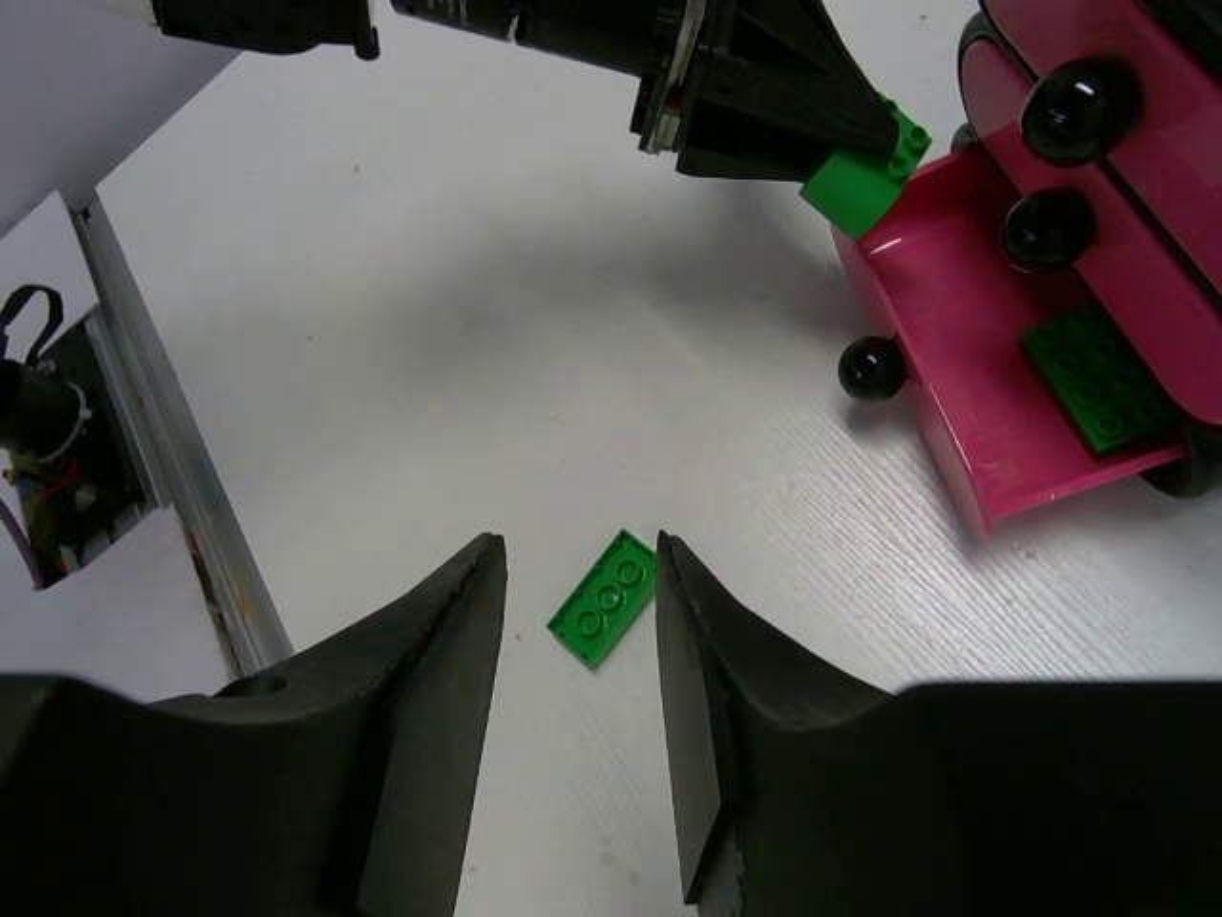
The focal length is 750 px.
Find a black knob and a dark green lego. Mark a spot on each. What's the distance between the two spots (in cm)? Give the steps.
Black knob: pixel (1083, 106), depth ≈ 21.7 cm
Dark green lego: pixel (613, 593), depth ≈ 37.8 cm
Offset in the image plane ≈ 21.7 cm
Depth offset = 37.8 - 21.7 = 16.1 cm
Straight-line distance = √(offset in the image plane² + depth offset²) = √(21.7² + 16.1²) = 27.0 cm
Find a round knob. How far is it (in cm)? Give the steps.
Location: (1051, 224)
Opposite edges: (1048, 190), (1048, 270)
Span in pixels = 270 - 190 = 80 px
Actual span ≈ 2.8 cm
Distance from the camera = focal length · actual span / span in pixels = 750 · 2.8 / 80 = 26.2 cm
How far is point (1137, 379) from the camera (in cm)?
30.6
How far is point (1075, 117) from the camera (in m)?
0.219
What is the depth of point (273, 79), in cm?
66.3
